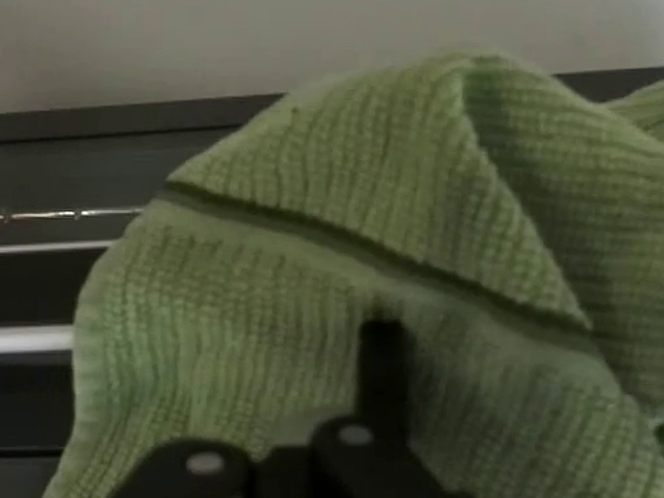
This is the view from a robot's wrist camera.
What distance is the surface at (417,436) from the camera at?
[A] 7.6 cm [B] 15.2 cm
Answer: [B]
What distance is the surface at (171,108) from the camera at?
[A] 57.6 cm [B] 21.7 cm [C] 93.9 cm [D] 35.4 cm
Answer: [D]
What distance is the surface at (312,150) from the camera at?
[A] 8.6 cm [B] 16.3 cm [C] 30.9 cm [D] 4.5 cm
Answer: [B]
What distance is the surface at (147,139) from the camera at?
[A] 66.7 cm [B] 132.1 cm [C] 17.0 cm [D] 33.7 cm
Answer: [D]
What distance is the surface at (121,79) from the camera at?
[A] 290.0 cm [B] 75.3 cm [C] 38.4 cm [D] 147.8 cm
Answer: [C]
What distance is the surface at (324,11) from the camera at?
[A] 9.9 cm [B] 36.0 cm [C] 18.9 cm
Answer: [B]
